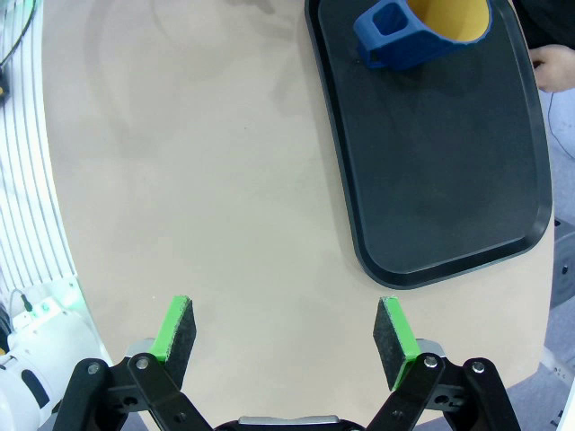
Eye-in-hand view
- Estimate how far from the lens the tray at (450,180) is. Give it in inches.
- 12.3 inches or so.
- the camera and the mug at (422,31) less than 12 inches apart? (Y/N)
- Y
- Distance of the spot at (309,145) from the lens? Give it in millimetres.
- Depth: 307 millimetres.
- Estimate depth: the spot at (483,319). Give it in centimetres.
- The camera is 34.7 centimetres from the spot at (483,319).
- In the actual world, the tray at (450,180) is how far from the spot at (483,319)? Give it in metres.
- About 0.186 metres.
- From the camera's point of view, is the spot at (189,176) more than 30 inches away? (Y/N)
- N
